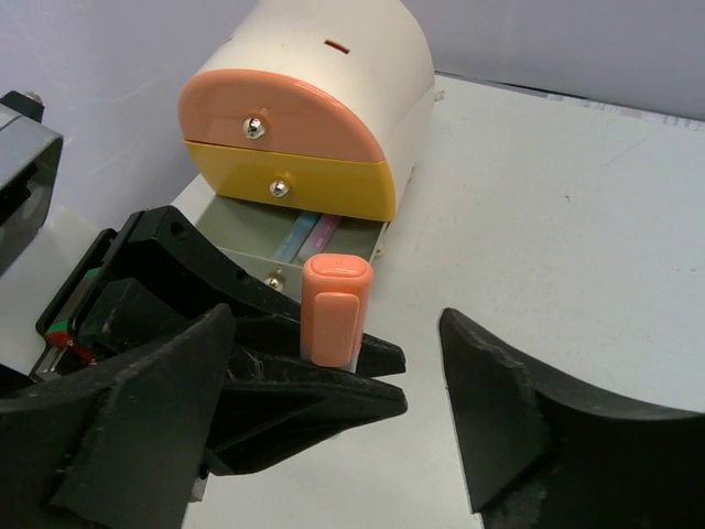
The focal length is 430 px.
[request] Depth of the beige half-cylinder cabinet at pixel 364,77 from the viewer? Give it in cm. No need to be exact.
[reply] 36cm.
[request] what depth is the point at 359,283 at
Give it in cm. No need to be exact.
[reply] 14cm.
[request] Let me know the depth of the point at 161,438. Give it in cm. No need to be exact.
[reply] 10cm.
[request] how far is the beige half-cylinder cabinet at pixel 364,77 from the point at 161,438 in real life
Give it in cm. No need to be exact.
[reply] 34cm.
